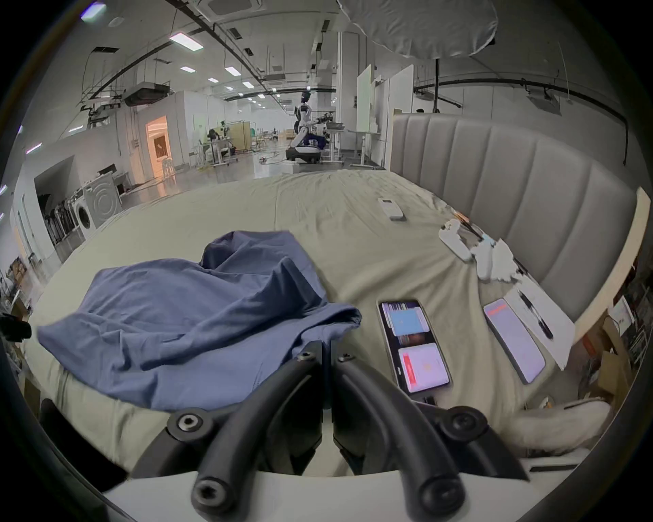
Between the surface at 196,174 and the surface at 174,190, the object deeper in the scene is the surface at 196,174.
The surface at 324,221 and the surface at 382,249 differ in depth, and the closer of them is the surface at 382,249.
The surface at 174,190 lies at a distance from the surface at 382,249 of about 445.2 centimetres.
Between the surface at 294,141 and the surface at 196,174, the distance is 287.1 centimetres.
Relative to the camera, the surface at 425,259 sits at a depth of 36.9 centimetres.
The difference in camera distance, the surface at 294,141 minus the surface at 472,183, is 291.0 centimetres.
